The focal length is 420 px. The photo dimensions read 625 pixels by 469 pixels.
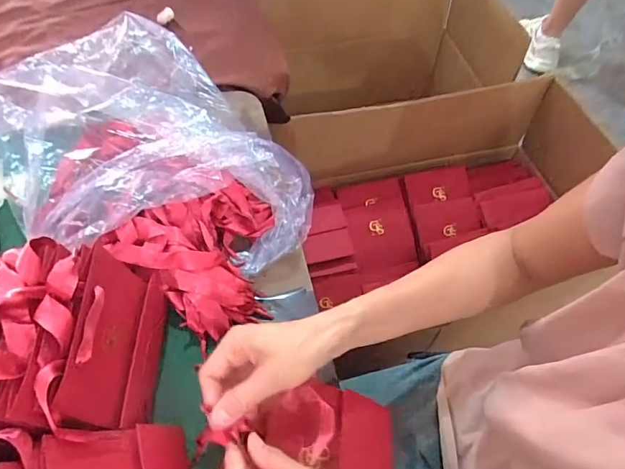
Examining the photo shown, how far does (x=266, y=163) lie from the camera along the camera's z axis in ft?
1.616

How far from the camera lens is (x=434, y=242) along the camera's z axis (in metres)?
0.875

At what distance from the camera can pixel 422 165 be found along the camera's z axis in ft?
3.091

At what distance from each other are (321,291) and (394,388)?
32.9cm

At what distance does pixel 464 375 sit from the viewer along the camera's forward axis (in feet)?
1.608

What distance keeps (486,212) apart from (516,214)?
0.054m

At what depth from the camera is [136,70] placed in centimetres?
59.4

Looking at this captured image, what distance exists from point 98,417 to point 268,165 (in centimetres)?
31.1

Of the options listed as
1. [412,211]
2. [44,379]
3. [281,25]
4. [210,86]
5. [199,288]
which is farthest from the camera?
[281,25]

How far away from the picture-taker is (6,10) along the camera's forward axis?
822 mm

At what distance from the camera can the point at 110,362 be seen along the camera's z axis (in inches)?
13.49

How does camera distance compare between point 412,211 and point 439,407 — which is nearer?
point 439,407

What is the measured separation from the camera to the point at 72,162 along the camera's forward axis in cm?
45.9

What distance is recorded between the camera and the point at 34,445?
27.7 centimetres

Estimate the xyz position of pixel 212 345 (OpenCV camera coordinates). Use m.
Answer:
(-0.108, 0.120, 0.439)

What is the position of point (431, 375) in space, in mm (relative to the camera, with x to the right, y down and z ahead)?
(142, 173, 517)

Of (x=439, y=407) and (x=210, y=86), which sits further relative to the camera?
(x=210, y=86)

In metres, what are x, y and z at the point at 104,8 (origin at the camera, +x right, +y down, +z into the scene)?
(-0.408, -0.438, 0.832)

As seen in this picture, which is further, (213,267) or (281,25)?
(281,25)

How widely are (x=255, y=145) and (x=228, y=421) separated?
0.293m

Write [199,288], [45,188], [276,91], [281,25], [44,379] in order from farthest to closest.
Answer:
[281,25]
[276,91]
[45,188]
[199,288]
[44,379]

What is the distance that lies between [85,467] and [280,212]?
0.303m

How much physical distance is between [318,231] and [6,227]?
1.697ft
